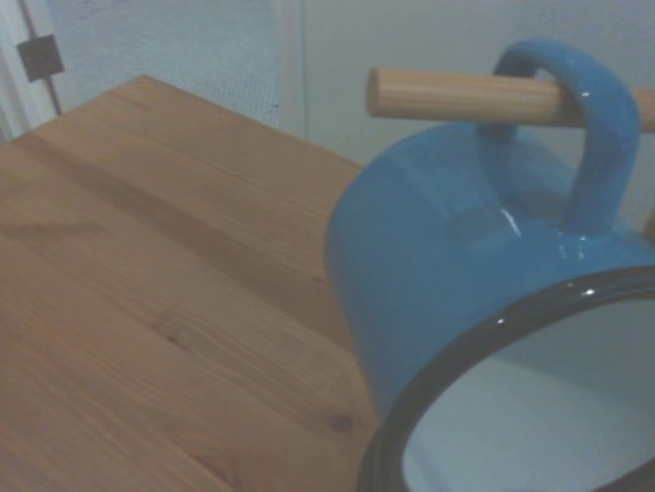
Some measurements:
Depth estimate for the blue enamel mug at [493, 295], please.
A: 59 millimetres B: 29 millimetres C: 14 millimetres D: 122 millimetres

D

